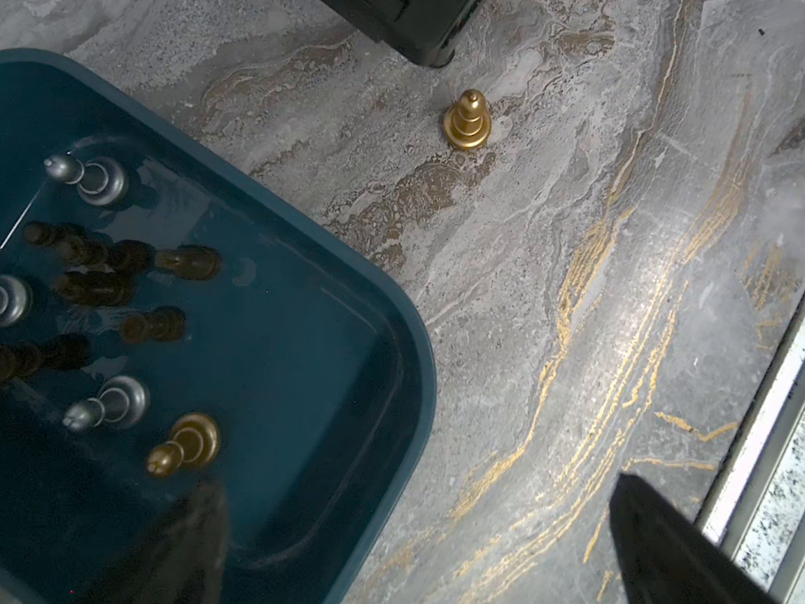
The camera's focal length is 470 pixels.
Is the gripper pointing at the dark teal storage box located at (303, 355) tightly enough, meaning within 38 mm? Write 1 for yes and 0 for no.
0
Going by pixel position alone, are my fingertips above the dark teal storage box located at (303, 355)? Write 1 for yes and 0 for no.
0
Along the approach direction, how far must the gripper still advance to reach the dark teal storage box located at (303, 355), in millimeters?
~124 mm
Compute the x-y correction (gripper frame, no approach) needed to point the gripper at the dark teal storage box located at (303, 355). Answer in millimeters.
left: 60 mm, down: 68 mm
